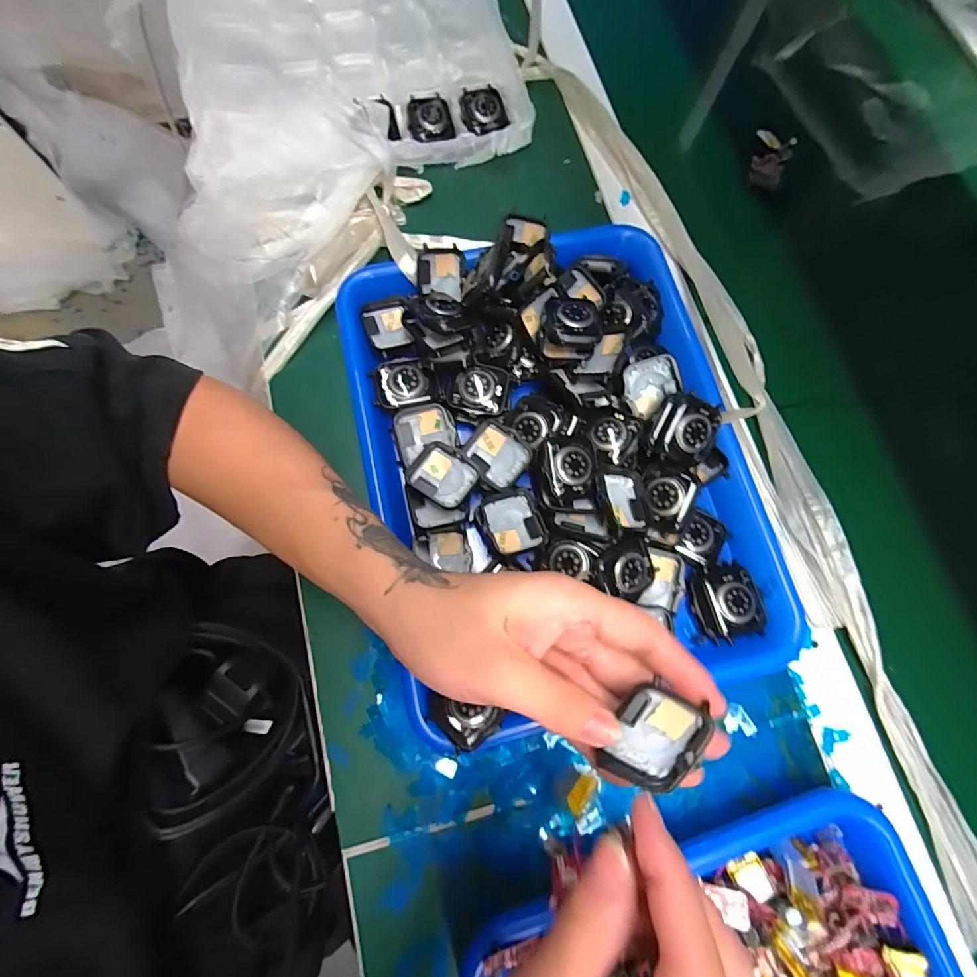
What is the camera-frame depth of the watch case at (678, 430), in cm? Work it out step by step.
Edges: (700, 398), (661, 460)
Actual size across the line of sight ≈ 4.8 cm
Size in the image = sqrt((700 - 661)^2 + (460 - 398)^2) = 73 px
Focal length ≈ 460 px
Depth = focal length * actual size / size in the image = 460 * 4.8 / 73 = 30.2 cm
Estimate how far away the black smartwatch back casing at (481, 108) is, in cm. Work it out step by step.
Edges: (475, 89), (489, 133)
Actual size across the line of sight ≈ 4.2 cm
Size in the image = sqrt((489 - 475)^2 + (133 - 89)^2) = 46 px
Depth = focal length * actual size / size in the image = 460 * 4.2 / 46 = 42.0 cm
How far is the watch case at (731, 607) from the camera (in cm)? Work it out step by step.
Edges: (706, 566), (732, 643)
Actual size across the line of sight ≈ 5.3 cm
Size in the image = sqrt((732 - 706)^2 + (643 - 566)^2) = 81 px
Depth = focal length * actual size / size in the image = 460 * 5.3 / 81 = 30.1 cm
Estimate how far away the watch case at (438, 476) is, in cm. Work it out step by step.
Edges: (418, 456), (469, 492)
Actual size across the line of sight ≈ 4.2 cm
Size in the image = sqrt((469 - 418)^2 + (492 - 456)^2) = 62 px
Depth = focal length * actual size / size in the image = 460 * 4.2 / 62 = 31.2 cm
